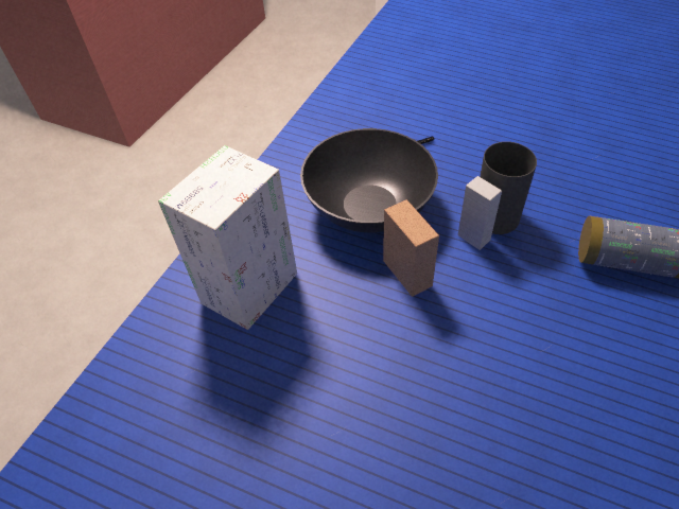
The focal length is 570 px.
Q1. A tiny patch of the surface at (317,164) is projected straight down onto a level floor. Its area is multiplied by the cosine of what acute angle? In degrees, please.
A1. About 65 degrees.

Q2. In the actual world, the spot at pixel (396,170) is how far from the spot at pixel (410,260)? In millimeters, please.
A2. About 217 millimeters.

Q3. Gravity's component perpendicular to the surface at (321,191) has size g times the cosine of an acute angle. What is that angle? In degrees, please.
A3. About 48 degrees.

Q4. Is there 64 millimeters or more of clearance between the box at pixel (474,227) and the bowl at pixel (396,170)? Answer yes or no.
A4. No.

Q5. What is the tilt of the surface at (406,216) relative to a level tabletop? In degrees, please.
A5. About 0 degrees.

